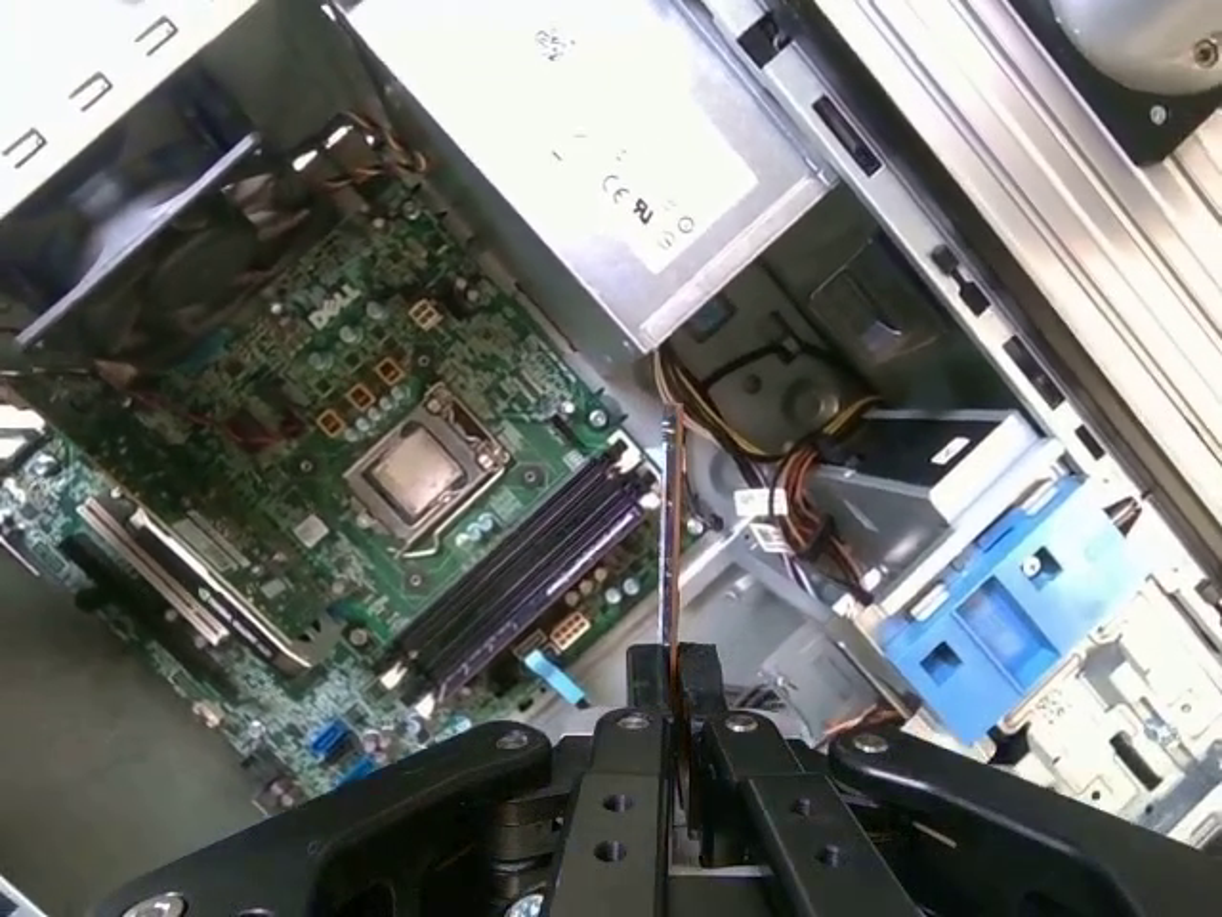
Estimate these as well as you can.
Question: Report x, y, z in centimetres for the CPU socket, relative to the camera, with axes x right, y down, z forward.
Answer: [-8.3, -0.4, 36.1]

